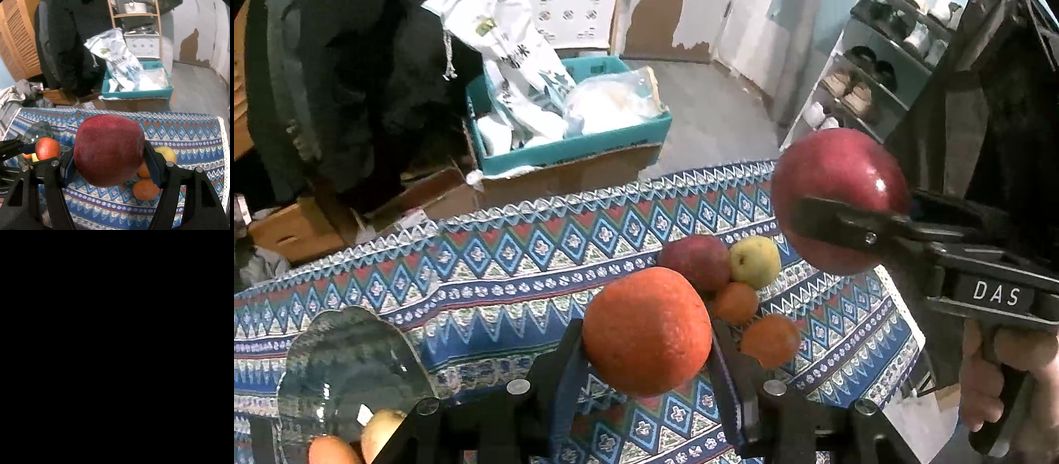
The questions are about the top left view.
**Question:** Camera-wise, the spot at <124, 71> or the spot at <132, 152>, which is closer?
**Answer:** The spot at <132, 152>

**Question:** Along the optical axis, what's the offset from the big red apple at <108, 150> to the spot at <101, 75>? Give it in m. A rough figure will do.
**Answer:** 0.56 m

**Question:** Estimate the real-world distance between the big red apple at <108, 150> and the spot at <138, 24>. Give it in m. A rough figure will do.
**Answer:** 0.93 m

